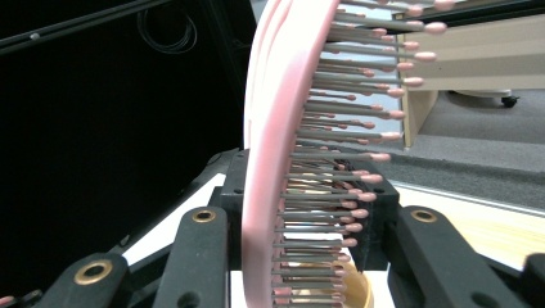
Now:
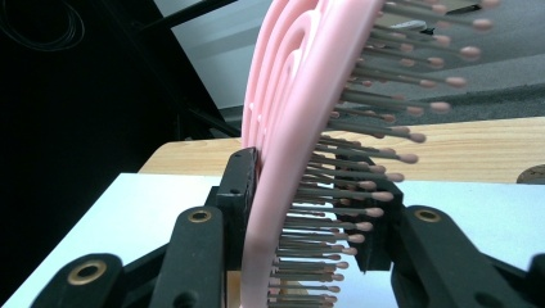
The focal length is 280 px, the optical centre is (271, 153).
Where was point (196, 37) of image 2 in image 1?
hidden
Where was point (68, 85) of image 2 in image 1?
[171, 82]
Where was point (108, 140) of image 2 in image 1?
[187, 133]
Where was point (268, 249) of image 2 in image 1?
moved
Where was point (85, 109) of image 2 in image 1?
[177, 104]
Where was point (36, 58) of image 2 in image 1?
[155, 56]
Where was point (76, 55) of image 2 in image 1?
[183, 59]
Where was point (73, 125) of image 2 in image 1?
[166, 115]
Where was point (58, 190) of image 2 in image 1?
[141, 165]
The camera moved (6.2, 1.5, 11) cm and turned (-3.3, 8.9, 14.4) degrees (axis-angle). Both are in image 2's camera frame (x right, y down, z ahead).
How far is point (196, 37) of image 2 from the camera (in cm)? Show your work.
Same point in image 1: hidden, so can't triangulate
Depth ≈ 144.3 cm
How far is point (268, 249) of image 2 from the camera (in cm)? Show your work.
Same point in image 1: it moved, so can't triangulate
Depth ≈ 6.9 cm
